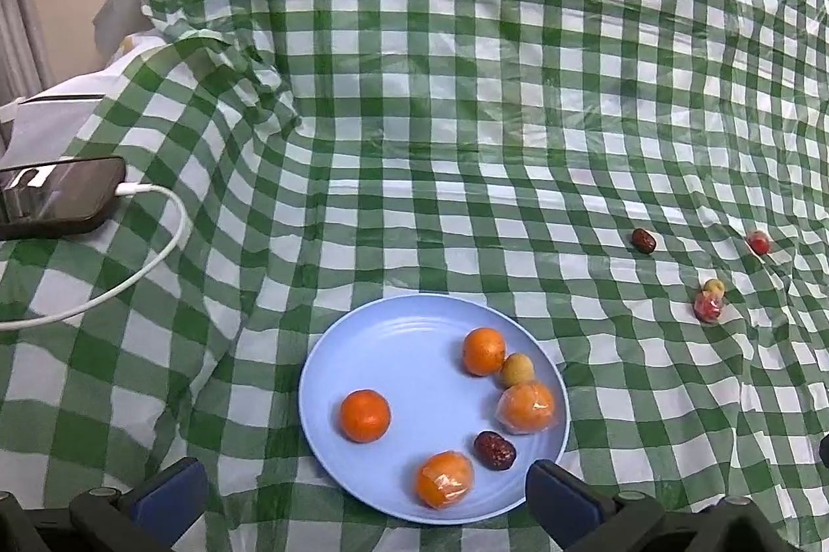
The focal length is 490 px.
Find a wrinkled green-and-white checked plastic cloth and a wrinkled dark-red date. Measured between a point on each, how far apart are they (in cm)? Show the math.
Wrinkled green-and-white checked plastic cloth: pixel (451, 136), depth: about 58.9 cm
Wrinkled dark-red date: pixel (495, 450), depth: about 33.2 cm
Offset across the image: about 34.5 cm
Depth offset = 58.9 - 33.2 = 25.7 cm
Straight-line distance = sqrt(offset across the image^2 + depth offset^2) = sqrt(34.5^2 + 25.7^2) = 43.0 cm
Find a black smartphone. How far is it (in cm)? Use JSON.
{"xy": [22, 211], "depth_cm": 25.2}
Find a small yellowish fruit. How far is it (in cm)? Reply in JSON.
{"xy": [516, 369], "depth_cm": 37.1}
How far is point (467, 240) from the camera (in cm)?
50.2
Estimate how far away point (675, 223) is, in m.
0.539
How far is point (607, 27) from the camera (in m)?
0.515
